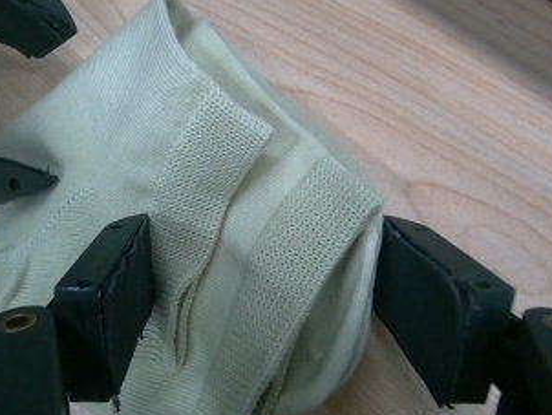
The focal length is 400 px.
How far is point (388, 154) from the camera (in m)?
0.117
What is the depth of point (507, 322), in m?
0.062
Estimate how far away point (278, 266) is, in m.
0.078
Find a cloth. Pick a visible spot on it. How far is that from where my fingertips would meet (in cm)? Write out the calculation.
Where the fingertips would meet: pixel (260, 240), depth ≈ 11.2 cm
Cloth: pixel (167, 136), depth ≈ 8.3 cm
Forward = object depth − fingertip depth = 8.3 − 11.2 = -2.9 cm
Right of the fingertips ≈ -2.2 cm
Down from the fingertips ≈ -2.3 cm
Total distance = √(forward² + right² + down²) = √((-2.9)² + (-2.2)² + (-2.3)²) = 4.3 cm
